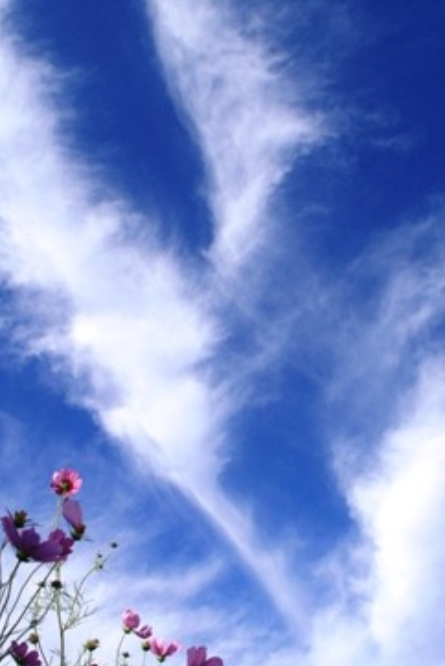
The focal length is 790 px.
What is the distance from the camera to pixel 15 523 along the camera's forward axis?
7.43 ft

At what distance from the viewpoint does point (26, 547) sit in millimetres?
2222

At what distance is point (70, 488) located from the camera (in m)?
2.93

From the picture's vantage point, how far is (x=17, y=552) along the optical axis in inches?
87.9

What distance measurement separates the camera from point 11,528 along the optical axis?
223 cm
